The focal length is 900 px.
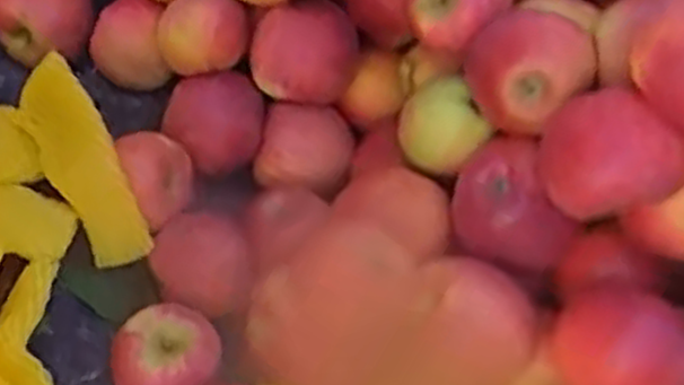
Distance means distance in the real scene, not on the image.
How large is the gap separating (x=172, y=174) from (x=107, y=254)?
0.077 metres

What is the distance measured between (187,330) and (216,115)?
0.598ft

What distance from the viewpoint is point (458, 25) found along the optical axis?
2.064 ft

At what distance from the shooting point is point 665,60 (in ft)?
1.719

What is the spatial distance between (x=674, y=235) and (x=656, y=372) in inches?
3.41

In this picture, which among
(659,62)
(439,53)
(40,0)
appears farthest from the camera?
(40,0)

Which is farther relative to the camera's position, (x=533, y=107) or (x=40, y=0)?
(x=40, y=0)

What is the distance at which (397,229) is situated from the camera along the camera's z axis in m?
0.572

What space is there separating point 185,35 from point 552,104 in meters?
0.271

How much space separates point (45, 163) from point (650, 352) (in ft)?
1.364

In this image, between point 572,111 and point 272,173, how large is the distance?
245 millimetres

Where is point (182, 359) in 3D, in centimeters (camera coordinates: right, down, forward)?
(-10.6, 11.0, 58.5)

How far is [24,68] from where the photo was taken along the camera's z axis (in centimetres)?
74.6

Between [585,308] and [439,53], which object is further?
[439,53]

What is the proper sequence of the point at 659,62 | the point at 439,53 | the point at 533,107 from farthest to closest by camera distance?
the point at 439,53, the point at 533,107, the point at 659,62

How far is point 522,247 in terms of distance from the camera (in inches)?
22.62

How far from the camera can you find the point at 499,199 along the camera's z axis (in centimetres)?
57.6

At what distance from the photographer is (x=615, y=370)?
54.7cm

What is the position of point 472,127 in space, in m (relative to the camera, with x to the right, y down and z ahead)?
(0.085, -0.043, 0.624)

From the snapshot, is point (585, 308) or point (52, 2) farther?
point (52, 2)

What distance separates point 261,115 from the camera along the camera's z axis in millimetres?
708

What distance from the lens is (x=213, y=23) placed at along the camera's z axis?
2.209 feet

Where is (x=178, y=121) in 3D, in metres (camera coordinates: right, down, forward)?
(-0.128, -0.056, 0.701)
